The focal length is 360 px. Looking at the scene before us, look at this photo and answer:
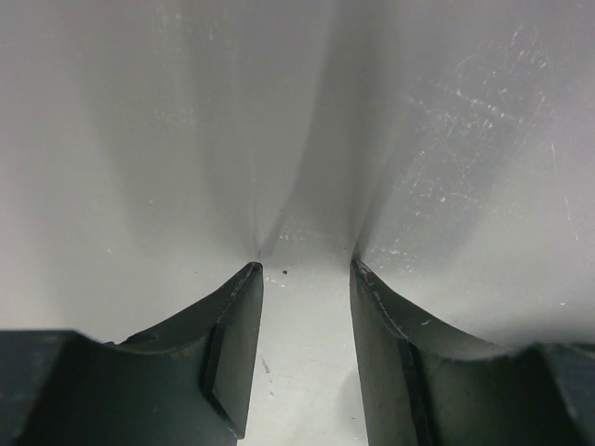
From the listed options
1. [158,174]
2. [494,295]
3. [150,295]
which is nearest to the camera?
[158,174]

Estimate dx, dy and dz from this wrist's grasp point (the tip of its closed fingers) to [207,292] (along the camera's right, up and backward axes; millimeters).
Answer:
(-46, -13, -23)

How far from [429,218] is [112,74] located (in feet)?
0.37

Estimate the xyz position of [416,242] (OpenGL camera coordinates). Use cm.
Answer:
(4.4, -0.7, -13.8)

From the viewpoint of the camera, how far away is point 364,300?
0.364 ft

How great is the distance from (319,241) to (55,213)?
110mm

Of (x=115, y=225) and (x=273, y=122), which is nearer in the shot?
(x=273, y=122)

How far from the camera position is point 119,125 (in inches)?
4.70

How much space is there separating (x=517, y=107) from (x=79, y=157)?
0.14 meters

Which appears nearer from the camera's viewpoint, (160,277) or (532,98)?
(532,98)

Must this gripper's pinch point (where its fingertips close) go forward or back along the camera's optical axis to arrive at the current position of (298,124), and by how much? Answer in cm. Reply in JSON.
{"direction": "back", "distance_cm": 3.7}

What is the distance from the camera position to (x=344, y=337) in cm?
18.4

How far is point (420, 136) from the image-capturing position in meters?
0.11

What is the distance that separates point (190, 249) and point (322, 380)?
0.388 feet

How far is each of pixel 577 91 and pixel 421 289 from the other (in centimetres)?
8.9

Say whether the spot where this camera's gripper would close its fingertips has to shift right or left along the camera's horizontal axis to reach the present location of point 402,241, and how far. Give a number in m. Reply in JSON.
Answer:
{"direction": "right", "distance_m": 0.037}

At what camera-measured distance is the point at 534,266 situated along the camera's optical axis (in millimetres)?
139

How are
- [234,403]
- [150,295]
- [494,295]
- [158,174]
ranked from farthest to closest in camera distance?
[150,295], [494,295], [158,174], [234,403]

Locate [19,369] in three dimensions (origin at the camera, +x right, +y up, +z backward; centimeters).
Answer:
(-2.6, -1.3, -3.3)

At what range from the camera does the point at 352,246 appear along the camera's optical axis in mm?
143

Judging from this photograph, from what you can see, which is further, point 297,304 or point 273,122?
point 297,304

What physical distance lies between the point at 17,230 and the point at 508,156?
19.7 centimetres

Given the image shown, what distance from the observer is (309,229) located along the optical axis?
0.14 metres

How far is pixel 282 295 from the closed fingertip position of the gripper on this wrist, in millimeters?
26

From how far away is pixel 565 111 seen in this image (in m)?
0.10

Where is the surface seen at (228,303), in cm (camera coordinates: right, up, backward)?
(-2.0, -2.1, -9.8)

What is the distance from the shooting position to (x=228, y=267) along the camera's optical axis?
15.9 centimetres
